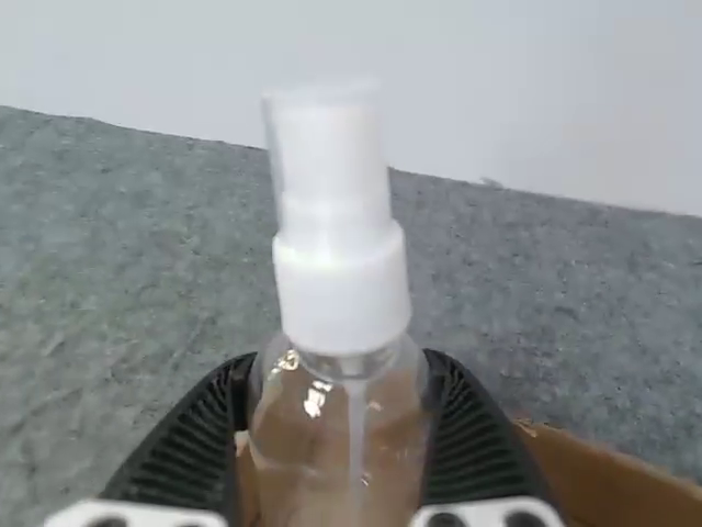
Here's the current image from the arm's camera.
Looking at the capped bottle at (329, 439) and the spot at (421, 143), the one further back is the spot at (421, 143).
